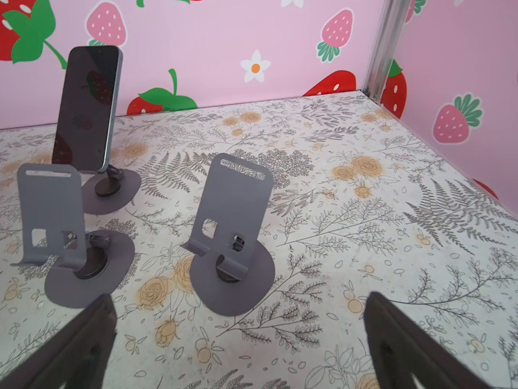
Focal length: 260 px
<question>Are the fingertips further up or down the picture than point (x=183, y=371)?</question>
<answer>up</answer>
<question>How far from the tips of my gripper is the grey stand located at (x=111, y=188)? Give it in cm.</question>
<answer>30.8</answer>
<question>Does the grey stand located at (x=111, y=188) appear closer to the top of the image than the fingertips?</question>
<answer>yes</answer>
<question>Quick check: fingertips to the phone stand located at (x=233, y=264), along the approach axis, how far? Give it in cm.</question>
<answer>9.0</answer>
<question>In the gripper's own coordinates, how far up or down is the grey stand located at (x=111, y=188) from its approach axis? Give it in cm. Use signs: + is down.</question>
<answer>10.0</answer>
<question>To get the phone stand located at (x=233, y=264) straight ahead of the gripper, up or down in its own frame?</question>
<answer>down</answer>
